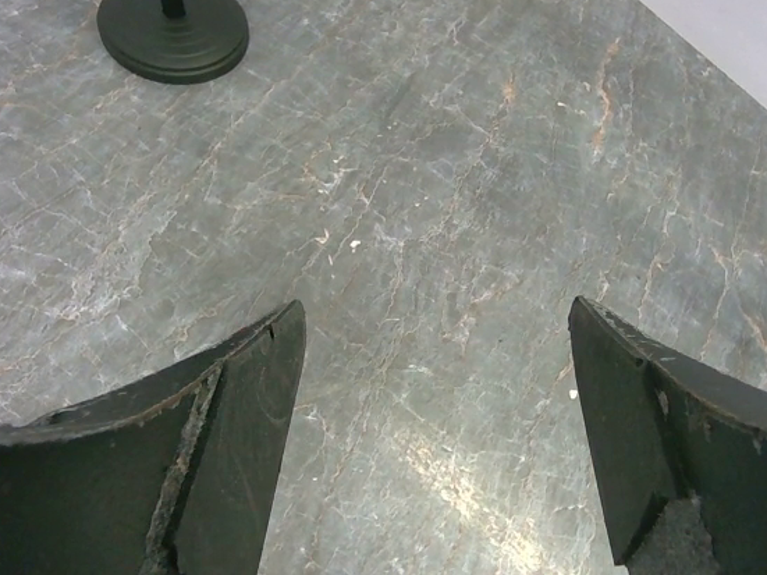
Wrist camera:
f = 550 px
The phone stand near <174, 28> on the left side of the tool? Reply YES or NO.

YES

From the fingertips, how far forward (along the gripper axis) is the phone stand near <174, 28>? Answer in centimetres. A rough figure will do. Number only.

33

